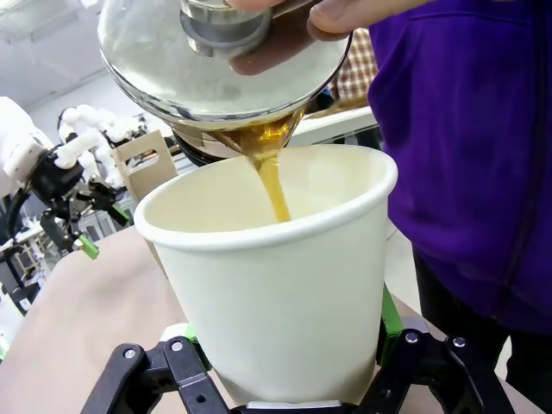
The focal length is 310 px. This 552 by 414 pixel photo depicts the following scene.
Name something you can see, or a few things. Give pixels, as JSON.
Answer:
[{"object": "drink", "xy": [272, 185]}]

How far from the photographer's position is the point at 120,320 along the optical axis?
40.6 cm

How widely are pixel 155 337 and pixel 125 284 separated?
0.201 meters

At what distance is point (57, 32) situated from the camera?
2390 mm

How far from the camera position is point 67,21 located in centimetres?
229.3

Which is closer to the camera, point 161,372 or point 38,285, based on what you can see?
point 161,372

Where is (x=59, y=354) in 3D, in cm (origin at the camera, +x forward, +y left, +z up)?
(35.4, 32.2, -20.8)

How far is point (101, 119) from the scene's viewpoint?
204.1cm

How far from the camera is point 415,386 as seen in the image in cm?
20.2

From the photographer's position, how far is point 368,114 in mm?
1693

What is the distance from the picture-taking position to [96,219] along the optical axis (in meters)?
1.928

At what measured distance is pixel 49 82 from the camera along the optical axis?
396.0cm

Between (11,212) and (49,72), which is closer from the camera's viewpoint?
(11,212)

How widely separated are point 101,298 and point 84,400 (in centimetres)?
24.3

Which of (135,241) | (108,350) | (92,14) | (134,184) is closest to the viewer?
(108,350)

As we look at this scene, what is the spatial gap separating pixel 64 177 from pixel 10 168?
0.092m

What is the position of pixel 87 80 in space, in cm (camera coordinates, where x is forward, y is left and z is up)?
(504.8, 372.1, 263.6)

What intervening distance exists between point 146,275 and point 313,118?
1.565 meters
